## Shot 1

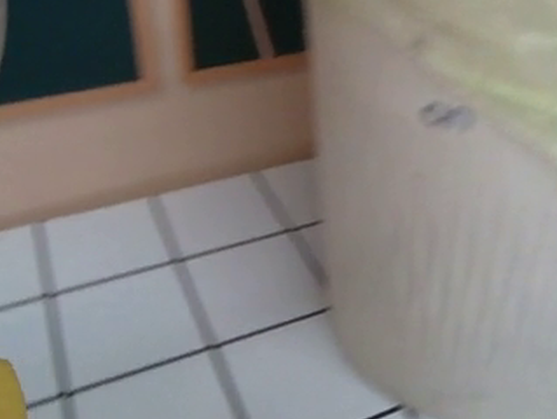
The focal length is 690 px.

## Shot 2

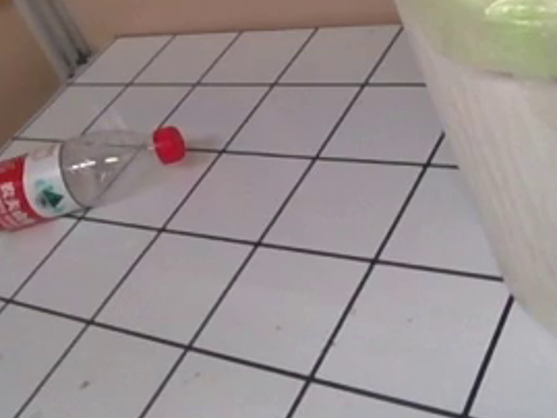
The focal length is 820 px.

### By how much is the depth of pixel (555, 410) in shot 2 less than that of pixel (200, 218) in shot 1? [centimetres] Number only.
18.8

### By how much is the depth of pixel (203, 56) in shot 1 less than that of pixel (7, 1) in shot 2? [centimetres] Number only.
37.3

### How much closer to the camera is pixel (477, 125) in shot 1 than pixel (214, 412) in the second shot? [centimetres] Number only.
22.1

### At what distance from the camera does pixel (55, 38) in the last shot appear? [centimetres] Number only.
102.8

